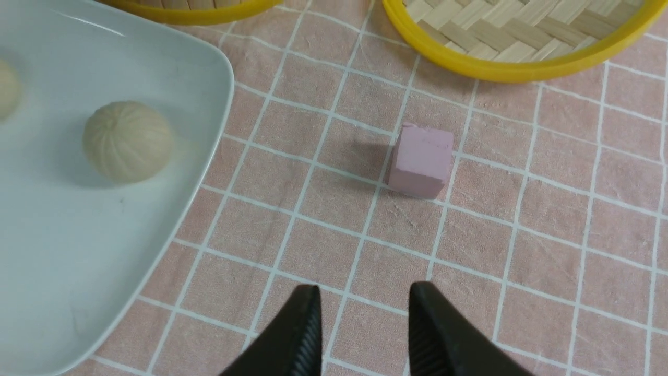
width of the pink cube at (423, 149) in scene (inches) = 1.5
